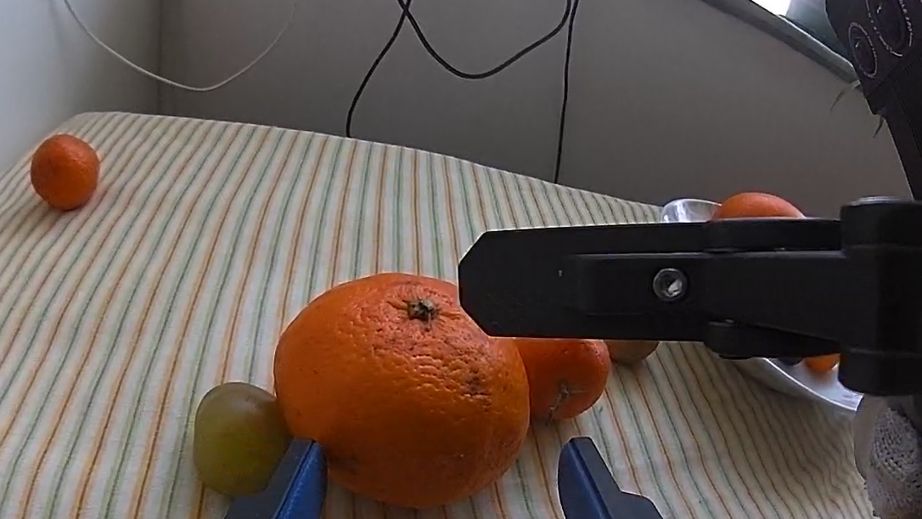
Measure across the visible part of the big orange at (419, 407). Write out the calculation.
Real size ≈ 6.8 cm
Opposite edges: (313, 301), (493, 481)
Size in pixels = √((493 - 313)² + (481 - 301)²) = 255 px
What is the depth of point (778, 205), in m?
0.249
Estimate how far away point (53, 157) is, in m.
0.186
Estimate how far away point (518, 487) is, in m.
0.163
